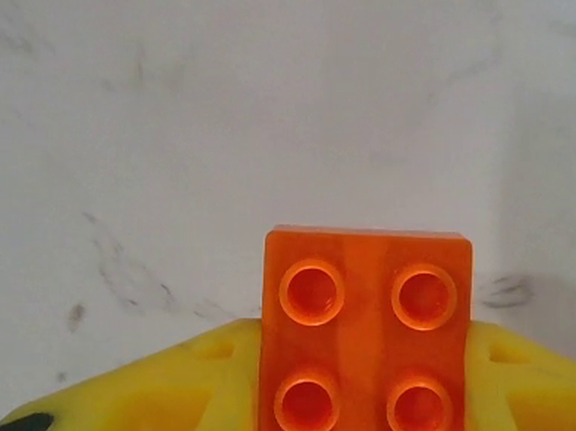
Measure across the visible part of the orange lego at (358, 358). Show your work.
Real size ≈ 2.8 cm
Opposite edges: (261, 354), (465, 364)
Apparent size = √((465 - 261)² + (364 - 354)²) = 204 px
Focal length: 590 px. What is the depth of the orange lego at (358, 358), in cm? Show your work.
Distance from the camera = focal length · real size / apparent size = 590 · 2.8 / 204 = 8.1 cm
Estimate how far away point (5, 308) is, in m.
0.163
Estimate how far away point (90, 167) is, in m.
0.166
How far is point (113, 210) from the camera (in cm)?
16.3
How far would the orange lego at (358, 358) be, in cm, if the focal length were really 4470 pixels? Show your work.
Distance from the camera = focal length · real size / apparent size = 4470 · 2.8 / 204 = 61.4 cm
